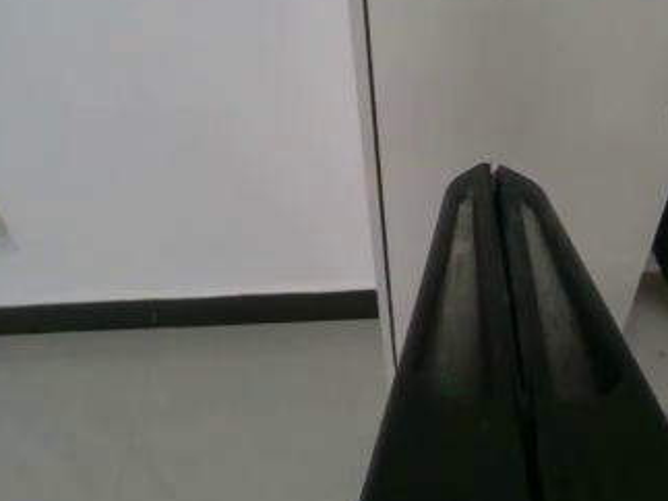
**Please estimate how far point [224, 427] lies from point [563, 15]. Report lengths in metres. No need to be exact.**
about 0.80 metres

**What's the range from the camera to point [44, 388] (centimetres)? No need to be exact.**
about 112 centimetres

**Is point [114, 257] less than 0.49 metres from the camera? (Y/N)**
N

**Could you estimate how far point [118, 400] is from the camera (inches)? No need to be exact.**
about 43 inches

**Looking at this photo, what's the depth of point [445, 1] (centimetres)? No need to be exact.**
about 41 centimetres

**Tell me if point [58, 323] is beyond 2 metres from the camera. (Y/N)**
N

